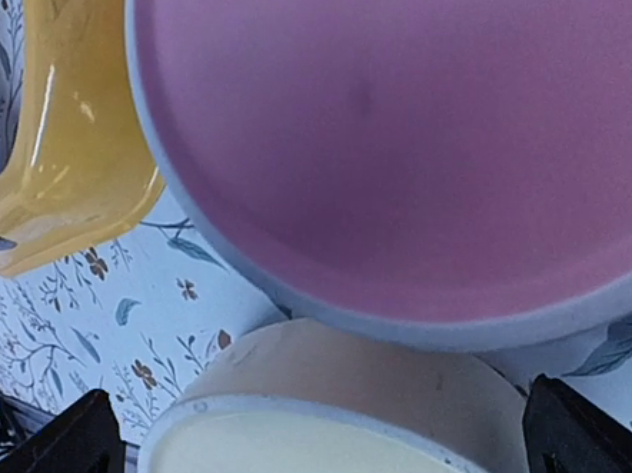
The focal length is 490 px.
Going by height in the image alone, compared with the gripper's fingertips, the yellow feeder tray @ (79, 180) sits higher.
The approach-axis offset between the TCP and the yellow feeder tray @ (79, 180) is 8.4 cm.
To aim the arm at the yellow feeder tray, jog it 8.8 cm to the left and 1.4 cm up.
